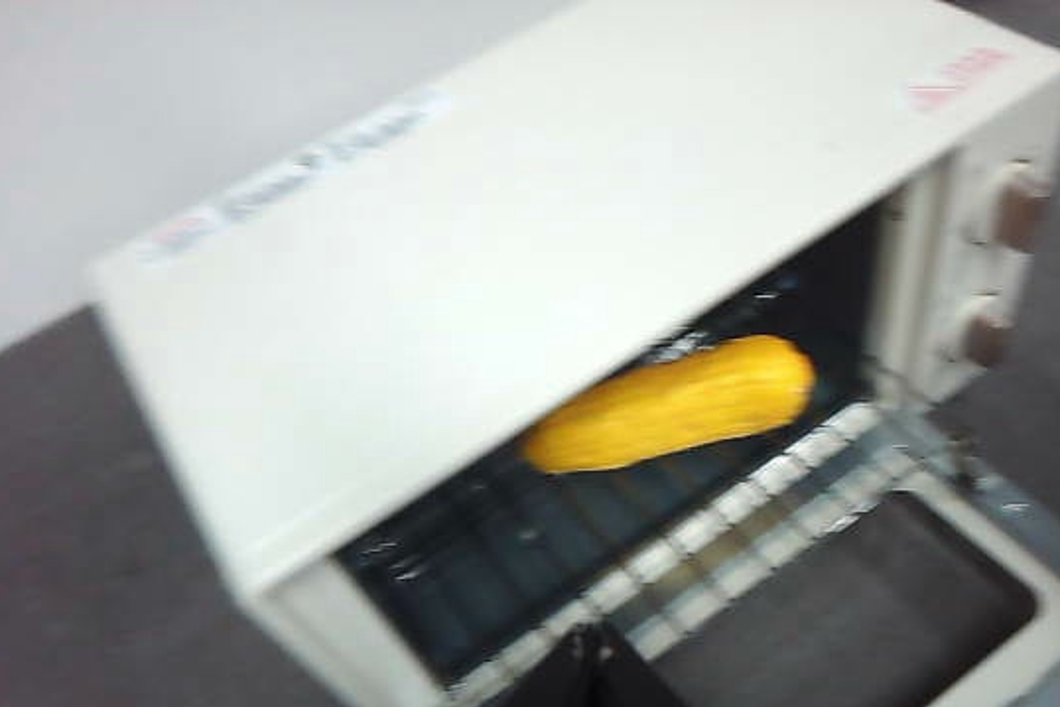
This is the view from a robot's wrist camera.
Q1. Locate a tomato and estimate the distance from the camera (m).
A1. Can't see any tomato.

Q2. Where in the image can you see the corn?
A2. (670, 400)

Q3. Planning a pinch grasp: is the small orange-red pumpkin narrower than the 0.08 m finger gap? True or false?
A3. Not found.

